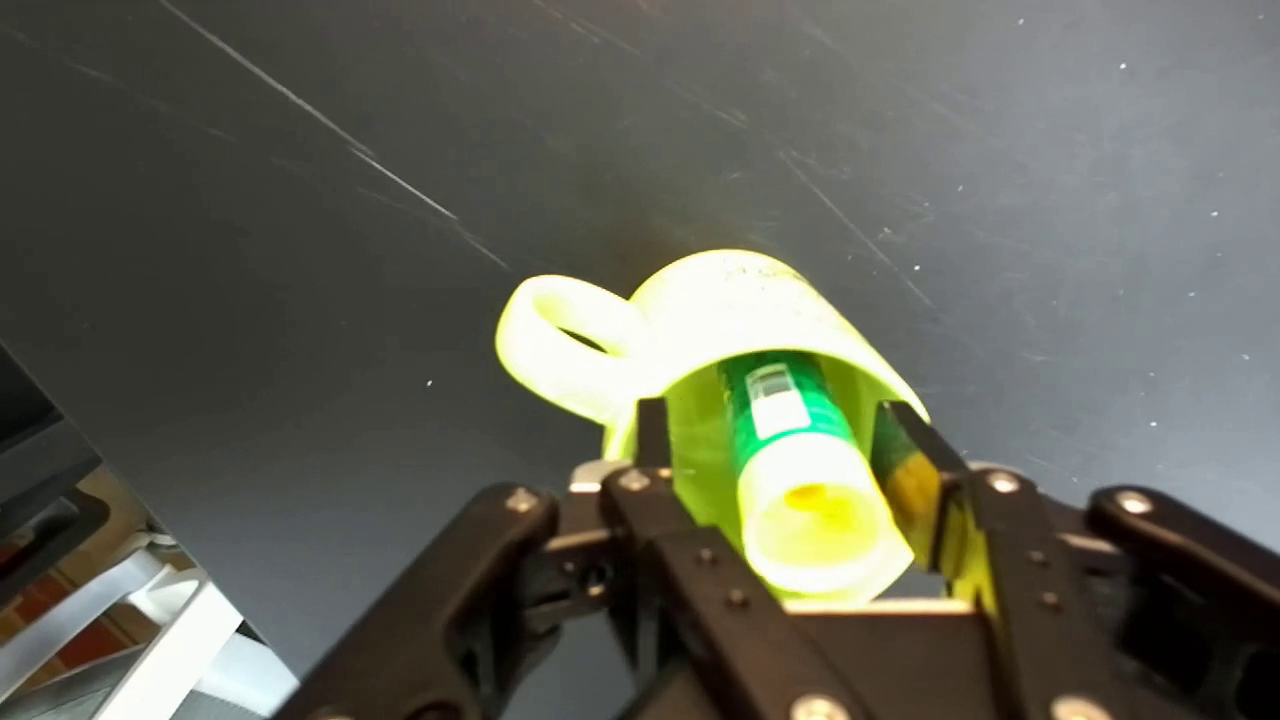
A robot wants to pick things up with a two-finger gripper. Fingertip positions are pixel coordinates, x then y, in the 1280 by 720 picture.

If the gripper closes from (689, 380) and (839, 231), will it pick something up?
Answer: No

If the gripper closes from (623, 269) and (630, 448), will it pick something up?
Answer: Yes

